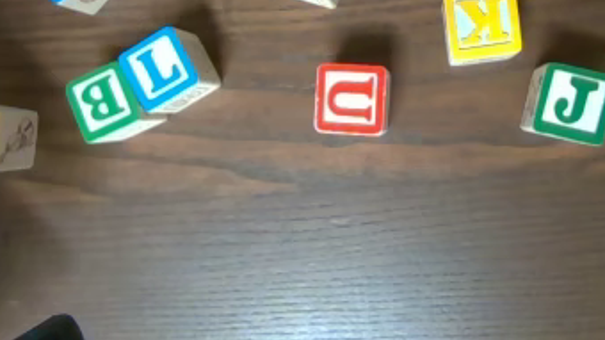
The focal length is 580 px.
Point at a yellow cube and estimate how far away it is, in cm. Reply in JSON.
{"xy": [481, 6], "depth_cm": 24.4}
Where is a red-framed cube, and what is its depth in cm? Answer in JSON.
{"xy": [351, 109], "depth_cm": 25.2}
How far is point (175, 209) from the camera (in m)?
0.296
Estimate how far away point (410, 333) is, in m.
0.282
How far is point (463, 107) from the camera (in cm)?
27.6
